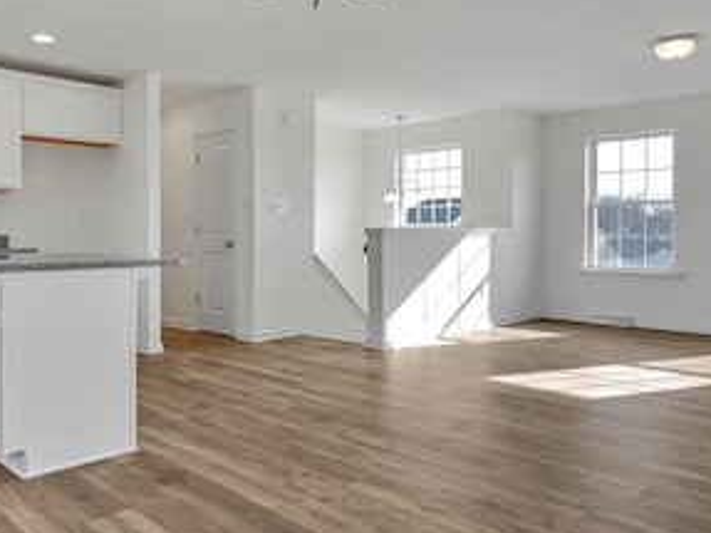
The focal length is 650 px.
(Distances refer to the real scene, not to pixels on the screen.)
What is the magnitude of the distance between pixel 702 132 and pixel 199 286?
214 inches

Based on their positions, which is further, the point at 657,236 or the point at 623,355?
the point at 657,236

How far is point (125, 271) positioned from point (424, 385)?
2399 mm

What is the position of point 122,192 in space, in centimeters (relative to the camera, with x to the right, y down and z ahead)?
(-214, -68, 568)

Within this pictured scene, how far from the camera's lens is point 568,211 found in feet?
27.0

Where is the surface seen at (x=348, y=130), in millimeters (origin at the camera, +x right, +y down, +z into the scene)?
(-165, -1984, 9431)

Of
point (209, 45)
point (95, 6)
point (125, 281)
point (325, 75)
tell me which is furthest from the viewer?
point (325, 75)

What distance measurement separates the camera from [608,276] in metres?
8.01

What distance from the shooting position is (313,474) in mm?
2879

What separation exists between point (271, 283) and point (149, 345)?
56.1 inches

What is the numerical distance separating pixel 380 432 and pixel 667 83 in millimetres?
4880

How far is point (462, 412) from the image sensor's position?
13.1 feet

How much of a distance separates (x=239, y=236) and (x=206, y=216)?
0.56 m

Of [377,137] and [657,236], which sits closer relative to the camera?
[657,236]

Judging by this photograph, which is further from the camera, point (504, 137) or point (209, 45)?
point (504, 137)

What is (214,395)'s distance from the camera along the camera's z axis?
4.16 meters

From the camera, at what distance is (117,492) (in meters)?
2.58

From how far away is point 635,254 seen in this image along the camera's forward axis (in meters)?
7.85

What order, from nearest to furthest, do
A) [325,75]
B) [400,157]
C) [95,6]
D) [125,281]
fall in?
[125,281], [95,6], [325,75], [400,157]

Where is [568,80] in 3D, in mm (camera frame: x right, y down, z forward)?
(1943, -1759, 6411)

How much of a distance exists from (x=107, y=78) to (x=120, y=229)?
4.50 feet

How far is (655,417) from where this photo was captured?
4.05 m

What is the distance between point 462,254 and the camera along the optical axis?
23.2 ft
